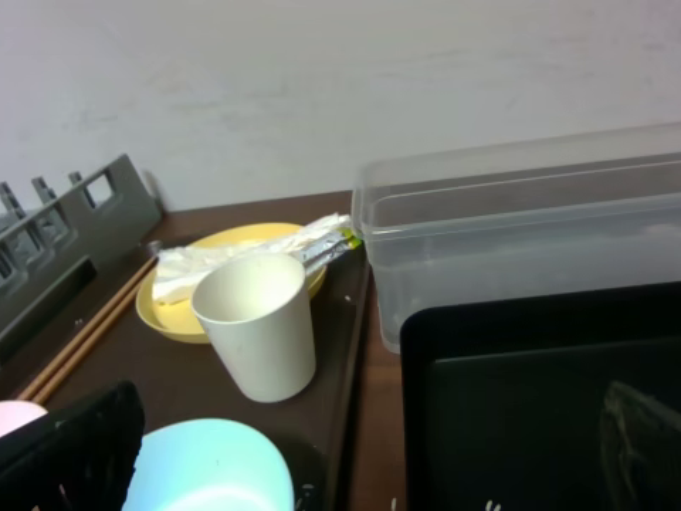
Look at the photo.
What horizontal direction in the frame should the white cup be shifted so that it lines up with the gripper?
A: right B: left
A
which way vertically in the image should the gripper go to move toward the light blue bowl located at <207, 466>, down or up?
A: up B: down
B
Keeping the light blue bowl located at <207, 466> where it is, which way must the black tray located at <514, 362> be moved to reach it, right or left?
A: right B: left
B
In the image, going from the light blue bowl located at <207, 466> to the white cup, is the direction up or down?
A: up B: down
A
With respect to the light blue bowl located at <207, 466>, does the black tray located at <514, 362> appear down or up in the frame?
A: down B: up
B
